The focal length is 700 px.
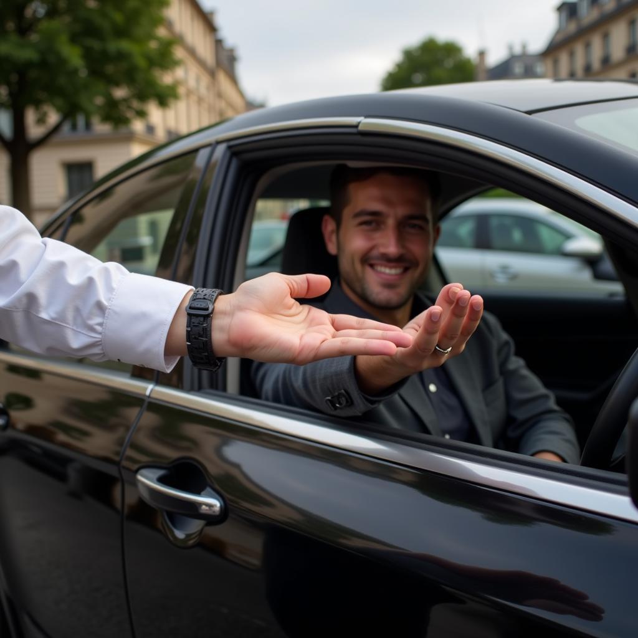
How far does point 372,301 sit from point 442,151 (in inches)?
26.8

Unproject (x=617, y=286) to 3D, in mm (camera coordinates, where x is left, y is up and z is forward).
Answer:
(-2066, 222, 4809)

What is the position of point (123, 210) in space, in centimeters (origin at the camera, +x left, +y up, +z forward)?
(55, 30, 195)

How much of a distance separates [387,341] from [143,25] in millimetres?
16832

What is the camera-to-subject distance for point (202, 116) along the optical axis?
48.5 metres

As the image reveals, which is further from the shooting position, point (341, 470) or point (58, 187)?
point (58, 187)

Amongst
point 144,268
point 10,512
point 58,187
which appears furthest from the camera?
point 58,187

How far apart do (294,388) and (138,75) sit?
53.1 feet

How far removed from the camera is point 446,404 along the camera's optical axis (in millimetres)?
1830

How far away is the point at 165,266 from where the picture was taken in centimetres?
168

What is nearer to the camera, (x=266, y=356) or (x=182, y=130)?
(x=266, y=356)

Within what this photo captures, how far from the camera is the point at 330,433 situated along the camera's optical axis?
4.20ft

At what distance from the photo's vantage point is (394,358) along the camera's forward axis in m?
1.24

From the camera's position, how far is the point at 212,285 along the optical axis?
1579 millimetres

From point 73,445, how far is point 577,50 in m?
55.8

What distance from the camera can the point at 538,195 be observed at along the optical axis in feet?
3.68

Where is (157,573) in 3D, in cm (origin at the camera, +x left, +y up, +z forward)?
(33, -52, 141)

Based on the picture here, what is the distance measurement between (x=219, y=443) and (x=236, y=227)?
53 centimetres

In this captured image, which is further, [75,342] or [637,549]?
[75,342]

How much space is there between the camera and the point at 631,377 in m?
1.06

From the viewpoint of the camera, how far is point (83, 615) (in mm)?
1611

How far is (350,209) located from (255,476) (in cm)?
89

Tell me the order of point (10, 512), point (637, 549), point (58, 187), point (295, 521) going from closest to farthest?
point (637, 549)
point (295, 521)
point (10, 512)
point (58, 187)
